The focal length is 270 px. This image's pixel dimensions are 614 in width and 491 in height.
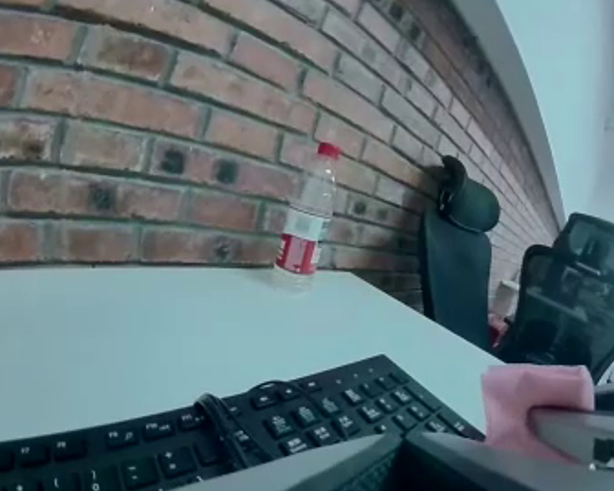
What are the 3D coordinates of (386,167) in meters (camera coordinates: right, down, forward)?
(0.173, -0.185, 0.618)

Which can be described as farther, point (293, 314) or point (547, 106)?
point (547, 106)

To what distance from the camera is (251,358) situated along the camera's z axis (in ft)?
0.837

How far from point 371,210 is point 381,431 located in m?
0.536

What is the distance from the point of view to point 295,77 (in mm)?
445

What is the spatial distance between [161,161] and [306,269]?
0.252 meters

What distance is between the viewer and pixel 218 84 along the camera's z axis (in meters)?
0.391

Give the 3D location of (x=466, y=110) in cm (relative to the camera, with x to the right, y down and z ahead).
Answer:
(44.0, -42.7, 71.1)

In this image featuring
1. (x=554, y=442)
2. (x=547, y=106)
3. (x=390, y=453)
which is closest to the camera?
(x=390, y=453)

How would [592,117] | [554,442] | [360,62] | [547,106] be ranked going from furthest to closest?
[592,117], [547,106], [360,62], [554,442]

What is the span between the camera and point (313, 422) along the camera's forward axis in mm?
153

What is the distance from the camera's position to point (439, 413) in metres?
0.175

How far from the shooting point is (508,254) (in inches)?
54.50

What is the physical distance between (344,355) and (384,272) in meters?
0.480

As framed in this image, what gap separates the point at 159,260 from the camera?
0.419 meters

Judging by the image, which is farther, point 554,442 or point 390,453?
point 554,442

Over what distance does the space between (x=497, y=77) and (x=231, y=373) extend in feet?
3.334

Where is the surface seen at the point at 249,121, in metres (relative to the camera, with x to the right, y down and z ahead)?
(-0.092, -0.189, 0.434)

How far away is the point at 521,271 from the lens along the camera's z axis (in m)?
0.851

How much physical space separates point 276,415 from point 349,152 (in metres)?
0.502

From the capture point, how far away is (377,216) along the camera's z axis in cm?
65.1

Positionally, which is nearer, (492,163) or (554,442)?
(554,442)

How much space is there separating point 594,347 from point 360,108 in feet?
3.489
